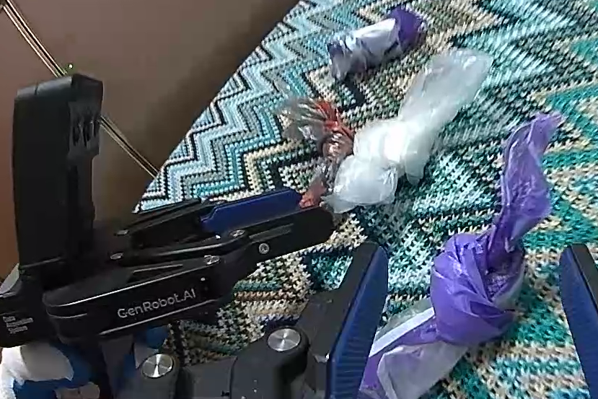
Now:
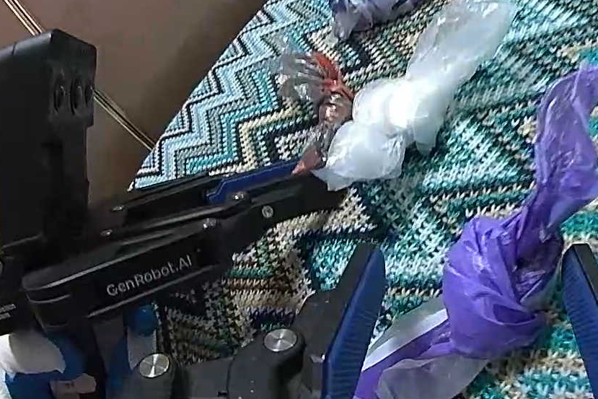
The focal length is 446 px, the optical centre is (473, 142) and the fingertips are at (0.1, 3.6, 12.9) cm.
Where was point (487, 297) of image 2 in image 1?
[465, 294]
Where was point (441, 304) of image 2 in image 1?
[429, 304]
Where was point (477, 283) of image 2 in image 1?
[457, 284]
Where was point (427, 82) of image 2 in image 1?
[416, 123]
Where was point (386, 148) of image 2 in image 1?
[382, 179]
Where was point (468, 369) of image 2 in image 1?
[450, 355]
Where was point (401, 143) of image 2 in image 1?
[394, 175]
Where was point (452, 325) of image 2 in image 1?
[438, 318]
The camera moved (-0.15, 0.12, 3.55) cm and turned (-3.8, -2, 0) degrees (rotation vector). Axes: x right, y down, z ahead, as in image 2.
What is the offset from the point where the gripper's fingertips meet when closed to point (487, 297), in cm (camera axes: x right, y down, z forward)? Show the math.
Same point in image 1: (465, 294)
Lens distortion: small
Corrected for the turn = (465, 294) rotated by (3.8, 2, 0) degrees = (481, 262)
Disparity in y = 262 - 297 = -35 px
Pixels from centre = 262 - 142 = 120 px
Depth = (focal length * move down - pixels from centre * move ahead) / disparity = (446 * 0.12 - 120 * 3.55) / (-35) = (53.52 - 426) / (-35) = -372.48 / (-35) = 10.6 cm
Right of the camera = (x - centre x) * depth / focal length = (487 - 473) * 10.6 / 446 = 0.3 cm
Down from the camera = (y - centre y) * depth / focal length = (297 - 142) * 10.6 / 446 = 3.7 cm
Offset = (right, down, depth) - fingertips = (0.3, 3.7, 10.6) - (0.1, 3.6, 12.9) = (0.2, 0.1, -2.3) cm
Would the fingertips close on that exact spot? yes
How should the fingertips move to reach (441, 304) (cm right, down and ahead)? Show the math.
Same point in image 1: (429, 304)
Lens distortion: small
Corrected for the turn = (429, 304) rotated by (3.8, 2, 0) degrees = (445, 271)
Disparity in y = 271 - 304 = -33 px
Pixels from centre = 271 - 142 = 129 px
Depth = (focal length * move down - pixels from centre * move ahead) / disparity = (446 * 0.12 - 129 * 3.55) / (-33) = (53.52 - 457.95) / (-33) = -404.43 / (-33) = 12.3 cm
Right of the camera ~ -0.9 cm
Down from the camera ~ 4.7 cm
Offset = (right, down, depth) - fingertips = (-0.9, 4.7, 12.3) - (0.1, 3.6, 12.9) = (-1.0, 1.1, -0.6) cm
Would the fingertips close on that exact spot? yes
